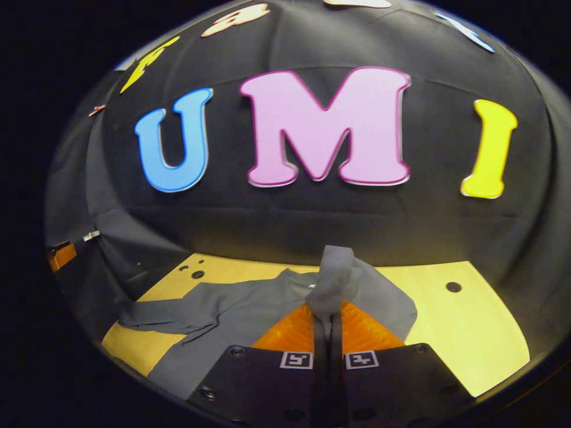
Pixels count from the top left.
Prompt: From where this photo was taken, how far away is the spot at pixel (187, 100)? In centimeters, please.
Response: The depth is 35.9 cm.

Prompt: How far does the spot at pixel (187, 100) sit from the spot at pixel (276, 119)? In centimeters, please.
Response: Somewhere around 26.4 cm.

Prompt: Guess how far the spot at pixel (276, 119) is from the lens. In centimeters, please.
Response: Close to 35.5 cm.

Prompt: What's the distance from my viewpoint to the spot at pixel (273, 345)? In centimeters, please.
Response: Somewhere near 7.6 cm.

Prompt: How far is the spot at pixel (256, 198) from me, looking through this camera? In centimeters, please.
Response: It's about 46.4 cm away.

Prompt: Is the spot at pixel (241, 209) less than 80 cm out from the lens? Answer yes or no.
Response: yes

